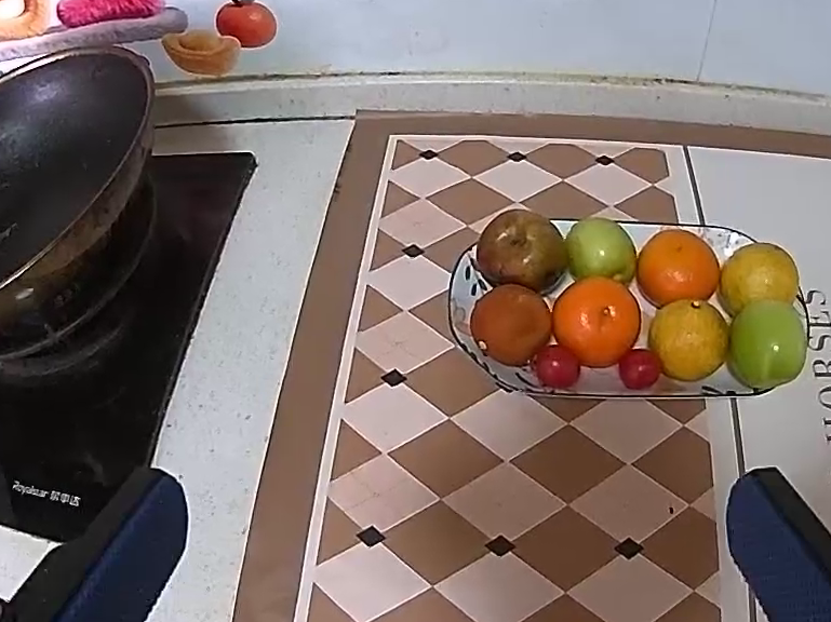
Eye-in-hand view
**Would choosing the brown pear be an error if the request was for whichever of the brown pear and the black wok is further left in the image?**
yes

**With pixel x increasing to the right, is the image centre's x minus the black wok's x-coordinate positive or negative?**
positive

